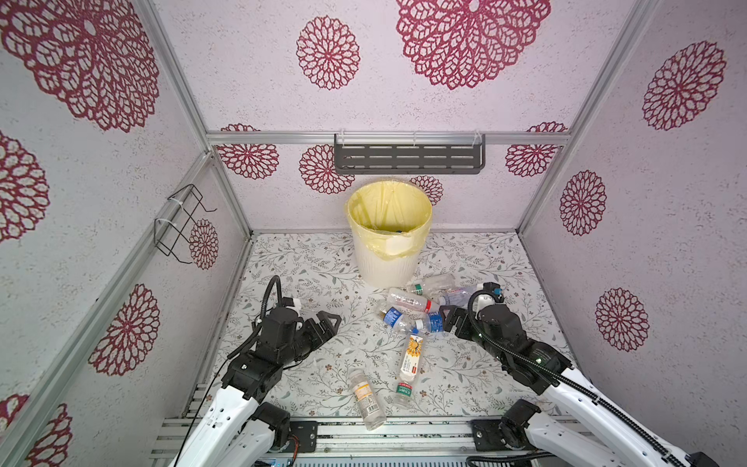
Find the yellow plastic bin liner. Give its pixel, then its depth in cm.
(390, 218), 107.9 cm
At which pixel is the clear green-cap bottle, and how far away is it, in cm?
(441, 281), 107.5 cm
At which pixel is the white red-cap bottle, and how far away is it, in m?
(411, 299), 0.960 m
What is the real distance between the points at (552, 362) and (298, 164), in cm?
94.4
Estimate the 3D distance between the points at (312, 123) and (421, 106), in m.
0.35
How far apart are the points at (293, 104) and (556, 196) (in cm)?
96.5
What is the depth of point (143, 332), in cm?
71.3
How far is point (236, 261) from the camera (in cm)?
119.6
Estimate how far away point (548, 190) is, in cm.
109.4
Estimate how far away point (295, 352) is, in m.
0.62
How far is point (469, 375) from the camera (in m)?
0.86
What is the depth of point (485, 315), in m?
0.57
